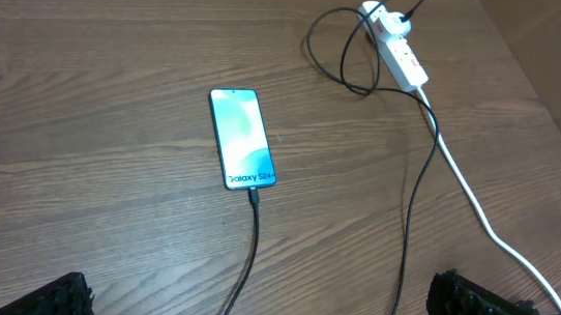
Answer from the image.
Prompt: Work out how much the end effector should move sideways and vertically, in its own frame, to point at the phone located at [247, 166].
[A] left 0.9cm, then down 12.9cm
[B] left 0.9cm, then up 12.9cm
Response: [A] left 0.9cm, then down 12.9cm

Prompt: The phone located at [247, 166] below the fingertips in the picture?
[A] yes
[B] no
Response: [B] no

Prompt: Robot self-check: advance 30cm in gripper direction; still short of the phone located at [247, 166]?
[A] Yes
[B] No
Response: [A] Yes

